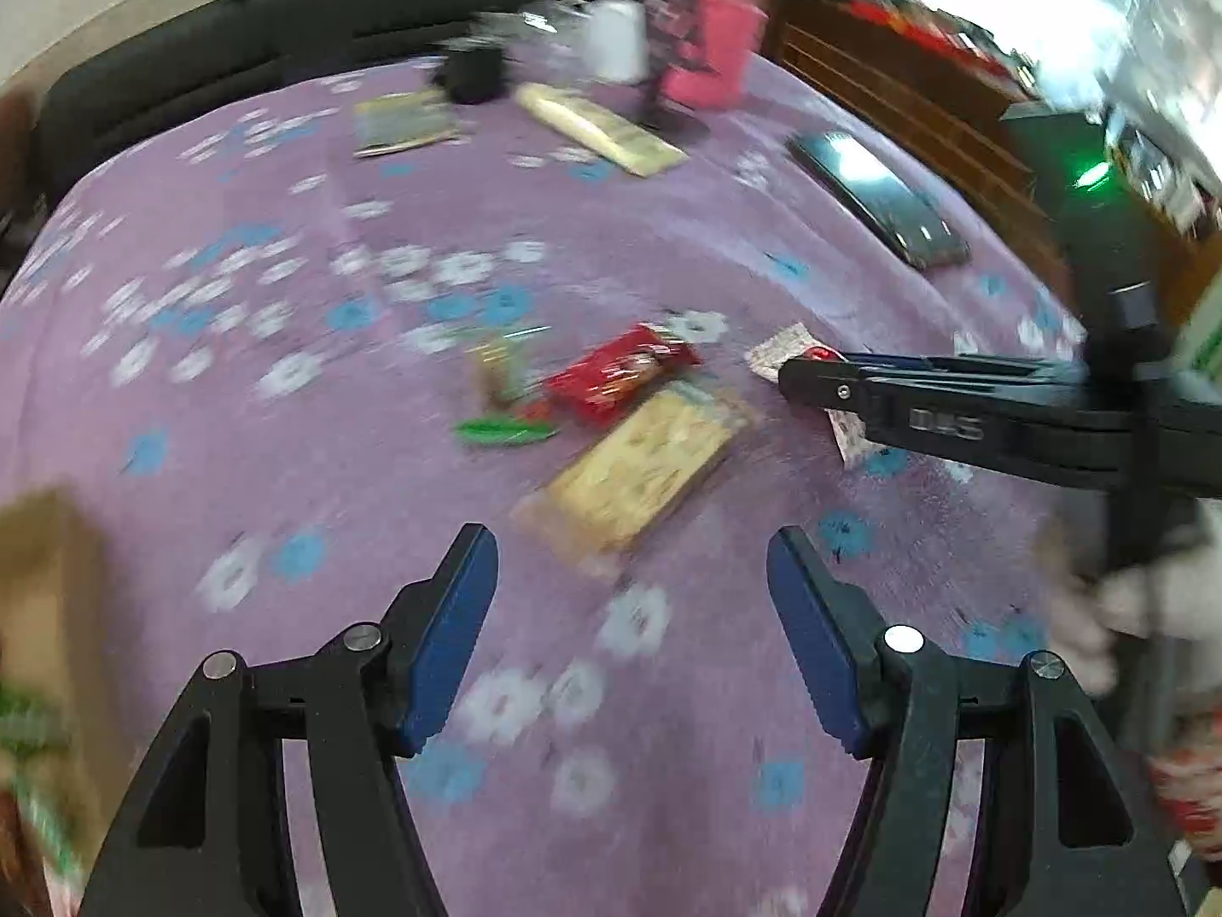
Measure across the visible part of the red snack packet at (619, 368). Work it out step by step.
Actual size ≈ 2.5 cm
Opposite edges: (603, 344), (637, 395)
Apparent size = √((637 - 603)² + (395 - 344)²) = 61 px
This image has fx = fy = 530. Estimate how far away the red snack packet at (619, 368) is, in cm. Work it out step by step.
Depth = focal length · actual size / apparent size = 530 · 2.5 / 61 = 21.7 cm
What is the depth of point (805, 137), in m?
0.379
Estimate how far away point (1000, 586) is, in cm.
17.7
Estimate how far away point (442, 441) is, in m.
0.191
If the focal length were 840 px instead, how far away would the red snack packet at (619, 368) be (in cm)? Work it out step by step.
Depth = focal length · actual size / apparent size = 840 · 2.5 / 61 = 34.4 cm
